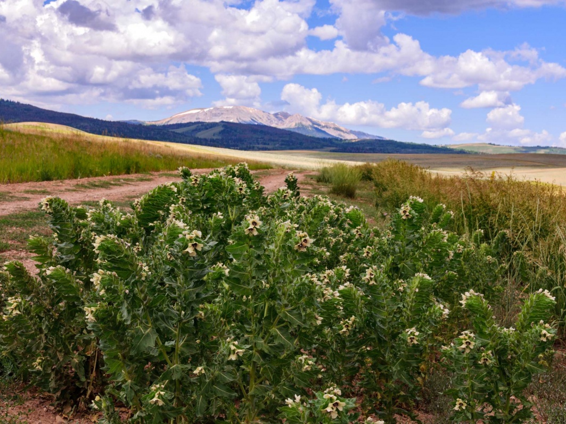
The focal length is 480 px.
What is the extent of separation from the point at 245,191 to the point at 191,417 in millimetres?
1635

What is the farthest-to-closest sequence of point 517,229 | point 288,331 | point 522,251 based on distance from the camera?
point 517,229 > point 522,251 > point 288,331

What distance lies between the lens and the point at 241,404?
2496mm

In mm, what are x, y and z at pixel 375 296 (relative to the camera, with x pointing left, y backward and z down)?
(-532, -2779, 490)

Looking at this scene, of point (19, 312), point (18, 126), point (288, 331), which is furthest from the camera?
point (18, 126)

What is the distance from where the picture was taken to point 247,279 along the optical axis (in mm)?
2291

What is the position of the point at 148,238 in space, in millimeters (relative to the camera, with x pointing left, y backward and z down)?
(954, -3353, 189)

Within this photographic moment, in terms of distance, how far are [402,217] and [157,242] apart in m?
1.85

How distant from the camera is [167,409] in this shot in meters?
2.25

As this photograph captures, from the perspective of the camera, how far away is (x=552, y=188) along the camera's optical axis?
8.71 meters

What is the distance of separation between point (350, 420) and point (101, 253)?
134 cm

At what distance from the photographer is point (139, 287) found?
86.7 inches

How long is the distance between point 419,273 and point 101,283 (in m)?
1.91

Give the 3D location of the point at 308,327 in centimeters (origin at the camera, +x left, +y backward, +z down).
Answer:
(-12, -232, 56)

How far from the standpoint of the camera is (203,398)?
7.50 ft

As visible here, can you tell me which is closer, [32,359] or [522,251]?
[32,359]

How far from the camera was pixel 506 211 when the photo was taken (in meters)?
8.11

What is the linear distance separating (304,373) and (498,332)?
3.83 feet

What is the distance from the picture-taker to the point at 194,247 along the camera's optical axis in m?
2.11

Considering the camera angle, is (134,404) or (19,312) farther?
(19,312)

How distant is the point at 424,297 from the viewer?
115 inches

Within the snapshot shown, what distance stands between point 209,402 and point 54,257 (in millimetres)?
1478

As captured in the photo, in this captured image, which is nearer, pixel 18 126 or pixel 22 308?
pixel 22 308
